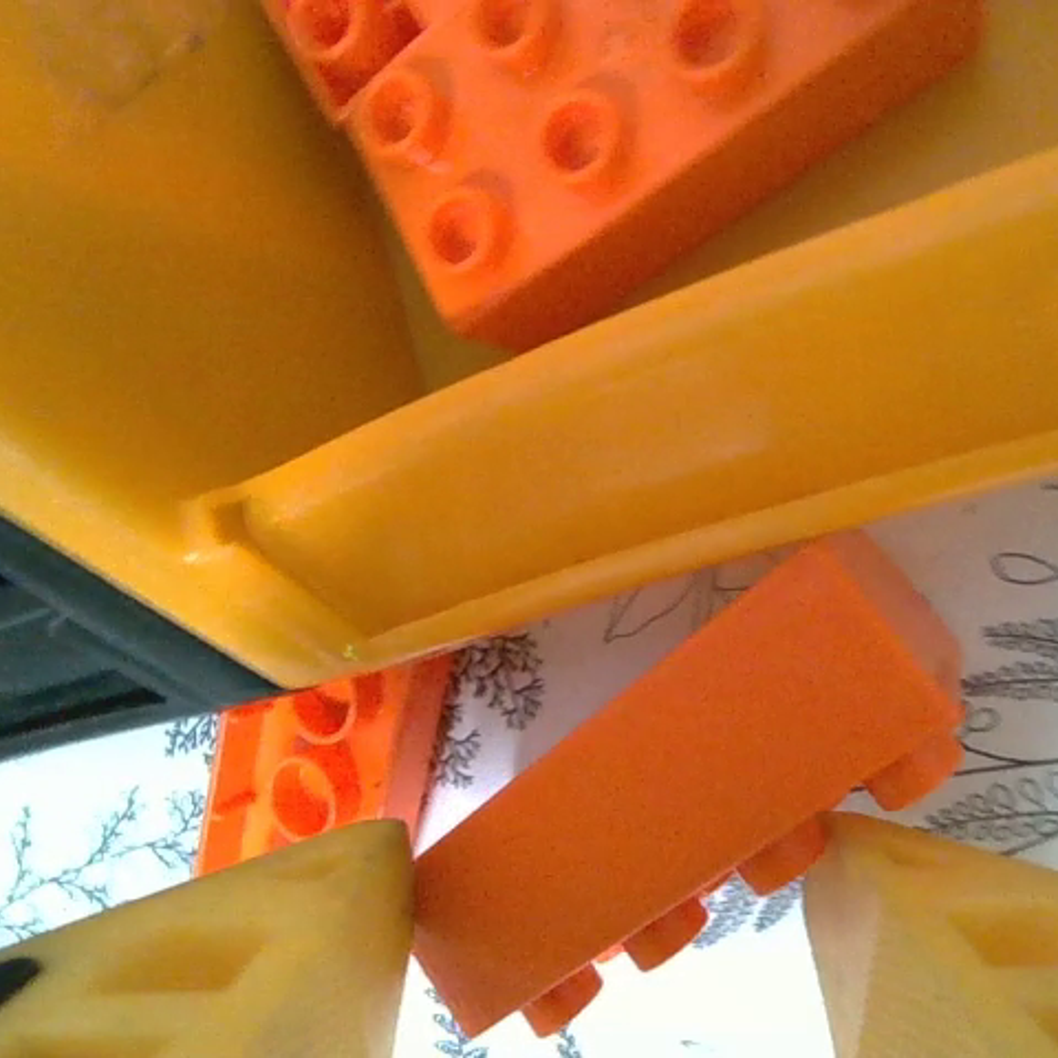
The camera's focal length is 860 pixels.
Q1. I need the length of the orange brick at x=706, y=730. In inches, please. No need to be exact.
A1. 3 in

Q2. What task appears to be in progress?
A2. Sorting toy bricks into a container.

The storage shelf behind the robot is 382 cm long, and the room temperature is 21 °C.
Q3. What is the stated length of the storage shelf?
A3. The storage shelf is stated to be 382 cm long.

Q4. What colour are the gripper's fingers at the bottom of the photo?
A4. The gripper's fingers are yellow.

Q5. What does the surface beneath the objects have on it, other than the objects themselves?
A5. The pale surface has dark drawings of plants and leaves on it.

